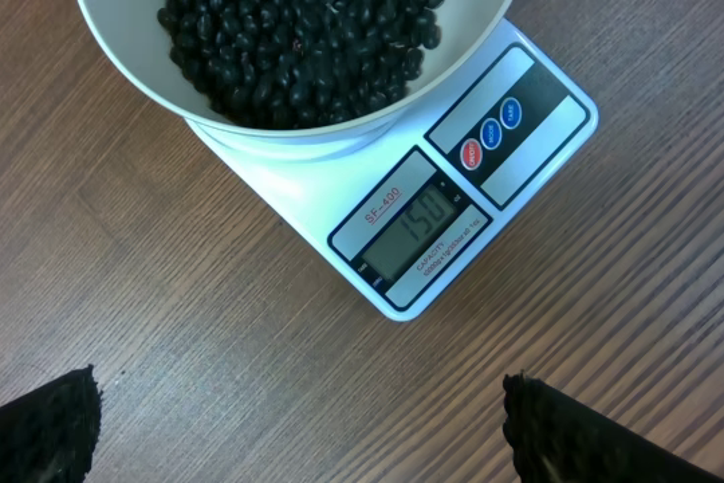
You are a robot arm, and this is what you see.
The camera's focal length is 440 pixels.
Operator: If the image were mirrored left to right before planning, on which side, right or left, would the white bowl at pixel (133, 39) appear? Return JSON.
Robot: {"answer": "right"}
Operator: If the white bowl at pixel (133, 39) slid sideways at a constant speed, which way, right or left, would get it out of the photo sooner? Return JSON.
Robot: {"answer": "left"}
